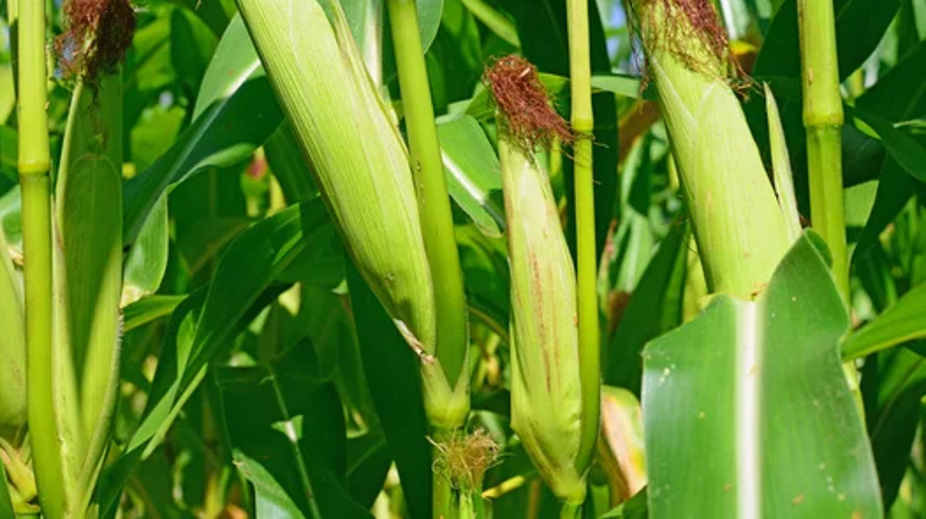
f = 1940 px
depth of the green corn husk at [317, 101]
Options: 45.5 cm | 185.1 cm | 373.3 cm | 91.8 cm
91.8 cm

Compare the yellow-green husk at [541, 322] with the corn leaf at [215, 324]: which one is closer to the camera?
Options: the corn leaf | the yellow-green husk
the yellow-green husk

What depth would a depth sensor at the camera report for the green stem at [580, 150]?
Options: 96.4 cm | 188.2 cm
96.4 cm

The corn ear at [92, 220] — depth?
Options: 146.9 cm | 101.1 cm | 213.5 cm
101.1 cm

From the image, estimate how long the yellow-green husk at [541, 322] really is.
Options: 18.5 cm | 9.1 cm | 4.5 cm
18.5 cm

